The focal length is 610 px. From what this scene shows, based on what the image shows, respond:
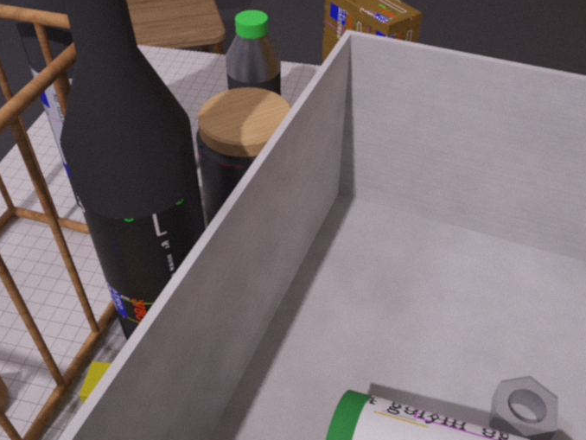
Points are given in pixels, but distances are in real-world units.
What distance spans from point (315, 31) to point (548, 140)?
238.8cm

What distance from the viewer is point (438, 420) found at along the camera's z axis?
1.158ft

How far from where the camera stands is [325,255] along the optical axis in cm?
53.0

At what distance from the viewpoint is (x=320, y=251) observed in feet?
1.748

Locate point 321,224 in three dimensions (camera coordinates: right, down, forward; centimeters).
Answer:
(2.5, 0.4, 55.4)

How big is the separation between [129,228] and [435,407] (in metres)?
0.245

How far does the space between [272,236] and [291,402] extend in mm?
119

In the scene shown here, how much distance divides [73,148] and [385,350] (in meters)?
0.271

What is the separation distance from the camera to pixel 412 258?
0.529 m

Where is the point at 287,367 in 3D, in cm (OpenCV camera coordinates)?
(-0.4, 11.0, 45.3)

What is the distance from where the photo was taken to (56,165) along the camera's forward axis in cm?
61.7

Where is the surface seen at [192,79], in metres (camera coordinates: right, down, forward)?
(-0.121, -0.169, 0.728)

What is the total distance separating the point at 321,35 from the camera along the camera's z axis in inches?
106.15

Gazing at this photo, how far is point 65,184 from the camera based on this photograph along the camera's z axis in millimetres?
597

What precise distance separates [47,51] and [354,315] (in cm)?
29.9

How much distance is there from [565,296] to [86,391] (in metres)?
0.374

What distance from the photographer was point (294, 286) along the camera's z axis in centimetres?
50.6

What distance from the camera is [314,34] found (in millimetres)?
2702
